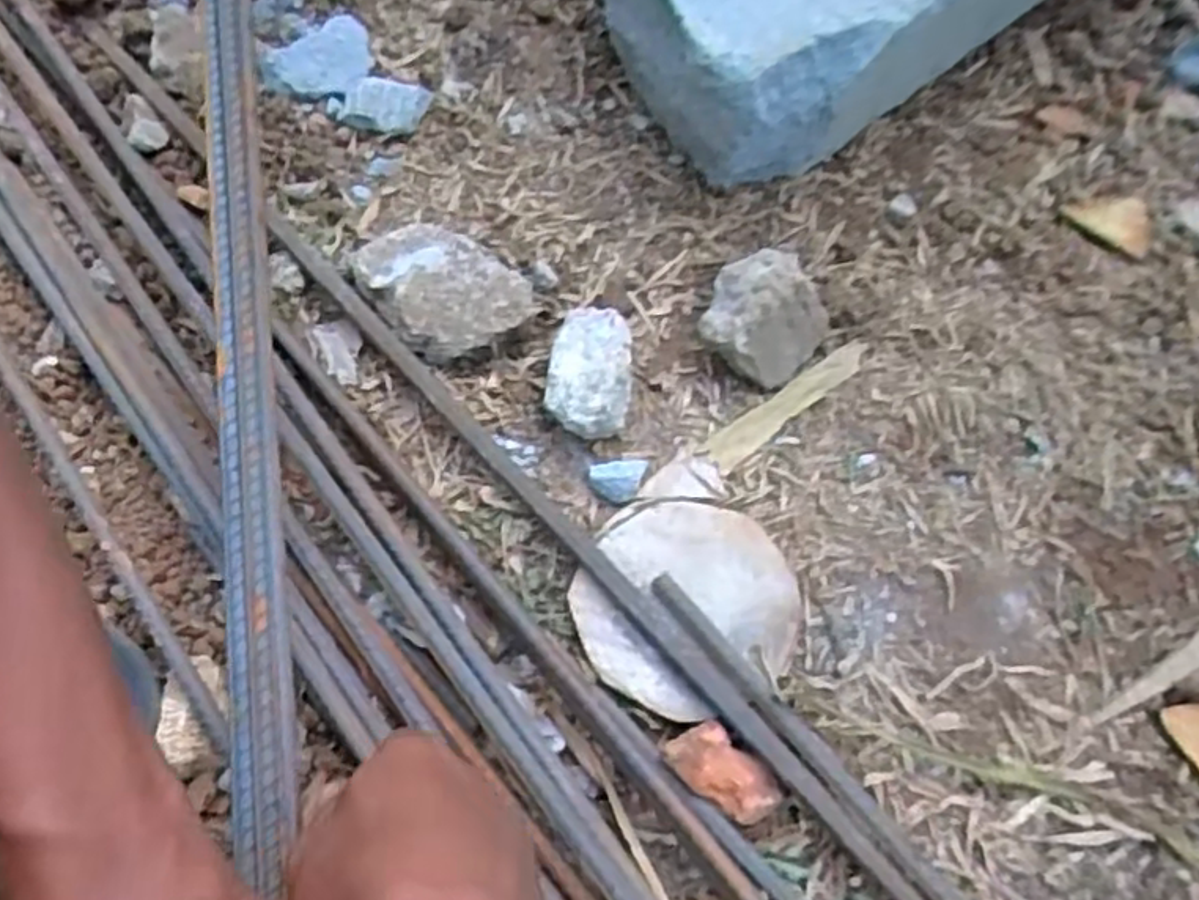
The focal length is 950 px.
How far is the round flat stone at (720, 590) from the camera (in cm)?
47.8
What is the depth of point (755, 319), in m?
0.513
